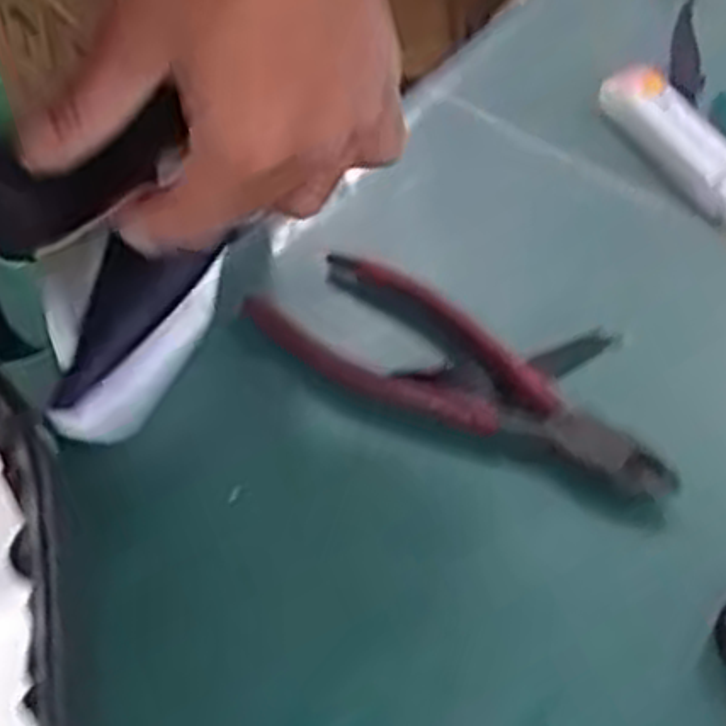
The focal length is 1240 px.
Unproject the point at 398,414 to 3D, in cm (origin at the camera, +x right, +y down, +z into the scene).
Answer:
(1.3, 1.8, 43.6)

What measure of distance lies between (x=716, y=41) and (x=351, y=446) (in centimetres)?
28.5

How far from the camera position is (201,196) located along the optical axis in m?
0.357

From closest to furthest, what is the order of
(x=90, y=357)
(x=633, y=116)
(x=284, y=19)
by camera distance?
1. (x=284, y=19)
2. (x=90, y=357)
3. (x=633, y=116)

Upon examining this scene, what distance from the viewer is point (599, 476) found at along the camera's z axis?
412mm

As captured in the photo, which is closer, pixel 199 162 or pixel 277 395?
pixel 199 162

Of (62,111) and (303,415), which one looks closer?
(62,111)

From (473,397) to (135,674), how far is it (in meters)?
0.146

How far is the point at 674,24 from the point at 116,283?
12.18 inches

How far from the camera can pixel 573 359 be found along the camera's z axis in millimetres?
476

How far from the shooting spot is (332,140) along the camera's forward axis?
35.0cm

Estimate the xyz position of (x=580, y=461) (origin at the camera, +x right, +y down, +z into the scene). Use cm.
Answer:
(7.4, 3.3, 41.6)

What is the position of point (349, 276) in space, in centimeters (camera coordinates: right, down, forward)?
(-0.5, -3.3, 47.4)

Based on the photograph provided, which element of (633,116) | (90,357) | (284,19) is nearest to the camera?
(284,19)

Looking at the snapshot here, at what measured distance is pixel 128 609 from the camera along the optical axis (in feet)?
1.271

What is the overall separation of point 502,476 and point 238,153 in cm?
14.2

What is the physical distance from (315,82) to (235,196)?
3.9 cm

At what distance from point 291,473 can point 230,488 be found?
0.070 ft

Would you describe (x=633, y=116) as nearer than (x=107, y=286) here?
No

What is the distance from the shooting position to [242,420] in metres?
0.434

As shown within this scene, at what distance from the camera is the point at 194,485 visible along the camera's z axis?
418mm

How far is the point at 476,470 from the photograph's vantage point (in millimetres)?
415

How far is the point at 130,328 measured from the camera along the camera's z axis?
1.312ft
